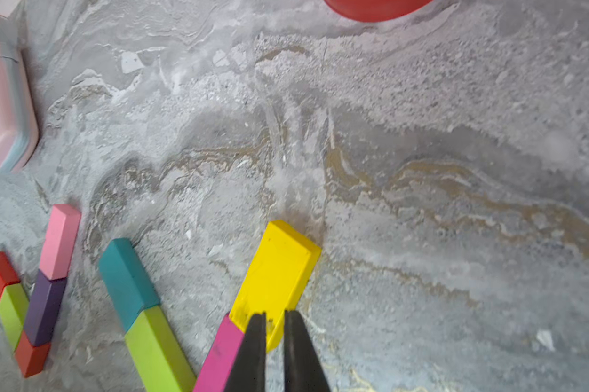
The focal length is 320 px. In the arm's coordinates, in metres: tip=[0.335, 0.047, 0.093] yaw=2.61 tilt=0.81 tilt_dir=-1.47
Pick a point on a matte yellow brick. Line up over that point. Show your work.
Matte yellow brick: at (277, 269)
Where the gripper would land: (364, 280)
Offset right in the picture ≈ -0.044 m
Offset up in the picture ≈ 0.003 m
Picture right, in the arm's axes = (cos(yaw), sin(yaw)) = (cos(2.61), sin(2.61)) = (-0.862, 0.507)
Picture up, in the arm's axes = (-sin(yaw), cos(yaw)) = (-0.507, -0.862)
Move = offset right × picture right + offset up × picture up = -0.044 × (-0.862, 0.507) + 0.003 × (-0.507, -0.862) = (0.036, -0.025) m
New position = tip + move = (0.335, 0.047) + (0.036, -0.025) = (0.371, 0.022) m
Distance to move = √(0.036² + (-0.025)²) = 0.044 m
Lined up before moving (within 0.02 m)? 0.044 ≥ 0.02, so no
